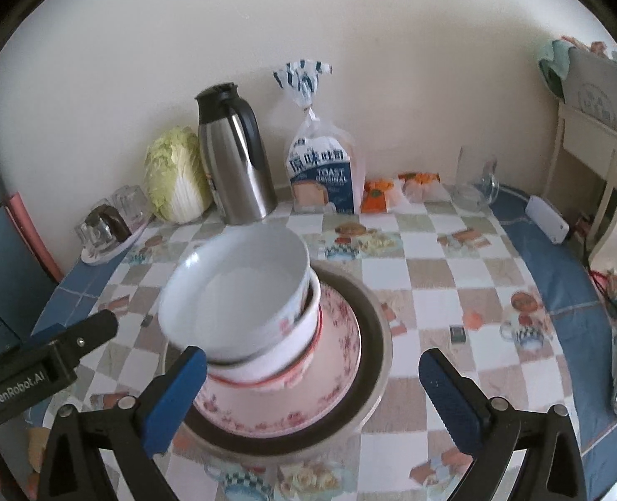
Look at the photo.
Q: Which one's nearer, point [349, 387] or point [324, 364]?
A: In the comparison between point [349, 387] and point [324, 364], the closer to the camera is point [349, 387].
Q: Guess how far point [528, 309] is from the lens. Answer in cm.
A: From where the picture was taken, point [528, 309] is about 25.4 cm away.
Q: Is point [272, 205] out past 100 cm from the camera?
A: no
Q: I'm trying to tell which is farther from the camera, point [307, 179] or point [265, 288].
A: Of the pair point [307, 179] and point [265, 288], the one farther out is point [307, 179].
